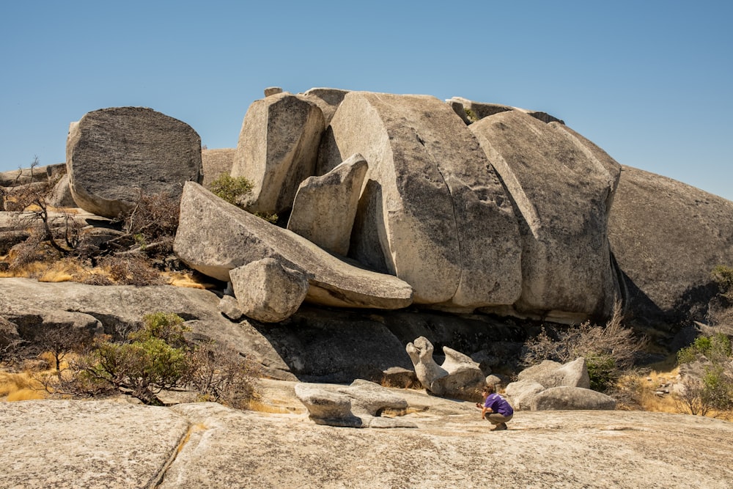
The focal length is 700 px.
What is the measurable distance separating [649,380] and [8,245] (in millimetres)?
15805

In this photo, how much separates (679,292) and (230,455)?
17.6 m

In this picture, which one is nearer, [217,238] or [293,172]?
[217,238]

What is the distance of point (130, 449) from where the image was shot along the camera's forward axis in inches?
271

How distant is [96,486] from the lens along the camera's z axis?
20.2 ft

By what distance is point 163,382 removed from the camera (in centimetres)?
1092

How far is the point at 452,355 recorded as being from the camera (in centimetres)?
1485

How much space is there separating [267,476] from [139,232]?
1186 cm

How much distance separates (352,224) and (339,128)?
12.1ft

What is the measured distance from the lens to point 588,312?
18938 mm

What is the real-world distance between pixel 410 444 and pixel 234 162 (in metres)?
14.2

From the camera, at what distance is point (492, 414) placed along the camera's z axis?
9977mm

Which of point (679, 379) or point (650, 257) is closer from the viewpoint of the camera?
point (679, 379)

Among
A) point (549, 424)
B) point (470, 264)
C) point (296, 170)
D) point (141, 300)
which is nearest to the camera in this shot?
point (549, 424)

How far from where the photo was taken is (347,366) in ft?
48.0

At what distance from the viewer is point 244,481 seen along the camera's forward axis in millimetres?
6684

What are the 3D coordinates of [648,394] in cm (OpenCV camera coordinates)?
(661, 351, 1644)

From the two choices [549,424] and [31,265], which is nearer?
[549,424]

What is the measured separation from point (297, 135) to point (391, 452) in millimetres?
12790

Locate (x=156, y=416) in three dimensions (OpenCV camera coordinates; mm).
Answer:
(-2369, 1943, 7902)

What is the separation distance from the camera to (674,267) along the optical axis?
70.4 feet

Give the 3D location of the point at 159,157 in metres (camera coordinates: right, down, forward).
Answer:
(-5.68, -2.37, 19.22)

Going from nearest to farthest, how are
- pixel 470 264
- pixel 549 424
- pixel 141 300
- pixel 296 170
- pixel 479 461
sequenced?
1. pixel 479 461
2. pixel 549 424
3. pixel 141 300
4. pixel 470 264
5. pixel 296 170
